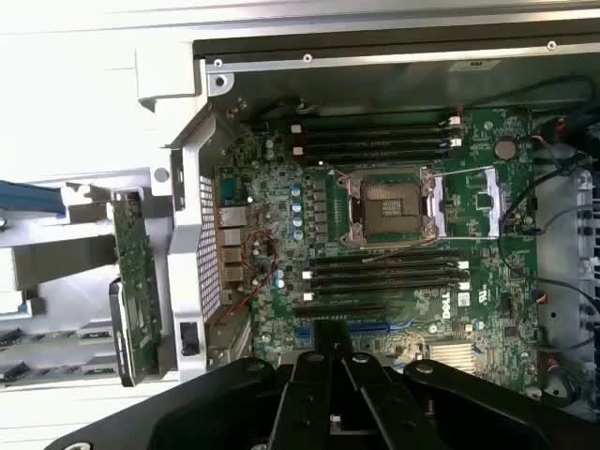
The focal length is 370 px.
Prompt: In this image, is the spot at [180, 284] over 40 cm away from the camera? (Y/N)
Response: N

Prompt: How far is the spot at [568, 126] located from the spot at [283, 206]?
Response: Straight line: 26.2 cm.

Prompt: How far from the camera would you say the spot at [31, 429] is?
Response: The camera is 37.6 cm from the spot at [31, 429].

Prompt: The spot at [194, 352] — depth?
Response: Depth: 21.2 cm.

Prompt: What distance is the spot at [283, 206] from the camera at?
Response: About 35.9 cm.

